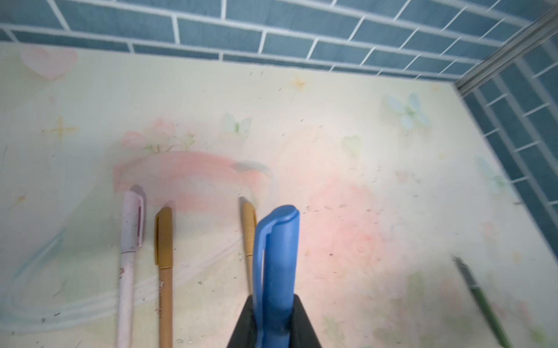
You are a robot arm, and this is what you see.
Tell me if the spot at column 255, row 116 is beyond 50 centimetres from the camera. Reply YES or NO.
NO
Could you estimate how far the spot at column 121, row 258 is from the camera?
19.2 centimetres
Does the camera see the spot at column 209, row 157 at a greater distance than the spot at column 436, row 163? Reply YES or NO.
NO
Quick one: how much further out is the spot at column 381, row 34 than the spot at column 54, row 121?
12.4 centimetres
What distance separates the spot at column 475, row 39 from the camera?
40.4 centimetres
